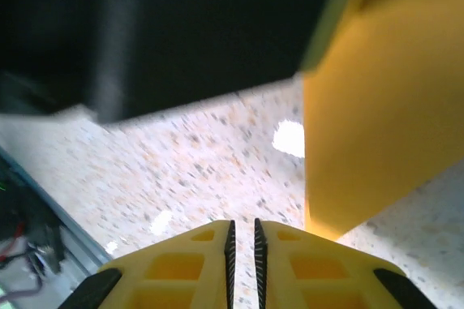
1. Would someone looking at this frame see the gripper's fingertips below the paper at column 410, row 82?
Yes.
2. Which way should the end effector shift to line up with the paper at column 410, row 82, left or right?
I'd say right.
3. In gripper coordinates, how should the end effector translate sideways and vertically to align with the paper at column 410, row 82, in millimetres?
It's 42 mm to the right and 45 mm up in the gripper's frame.
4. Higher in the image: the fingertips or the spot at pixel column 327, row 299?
In the image, the fingertips appear higher than the spot at pixel column 327, row 299.
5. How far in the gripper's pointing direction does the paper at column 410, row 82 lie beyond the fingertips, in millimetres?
9 mm along the approach axis.
